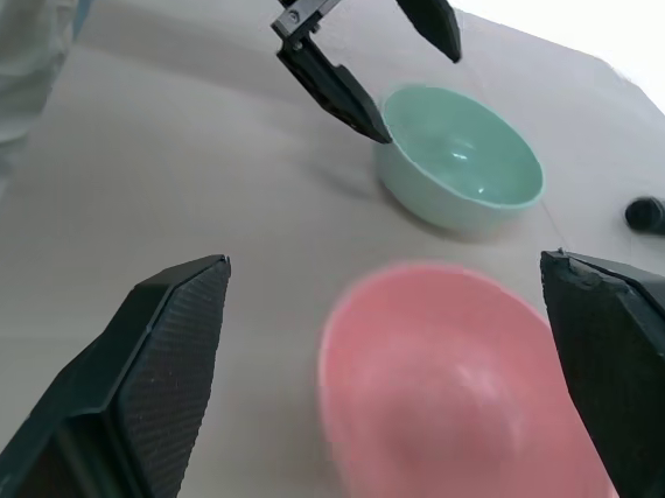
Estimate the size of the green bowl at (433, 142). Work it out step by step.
True size: about 12.0 cm
Opposite edges: (388, 97), (509, 218)
Size in pixels = sqrt((509 - 388)^2 + (218 - 97)^2) = 171 px
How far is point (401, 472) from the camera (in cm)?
20.7
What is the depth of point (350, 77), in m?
0.28
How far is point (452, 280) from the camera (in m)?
0.25
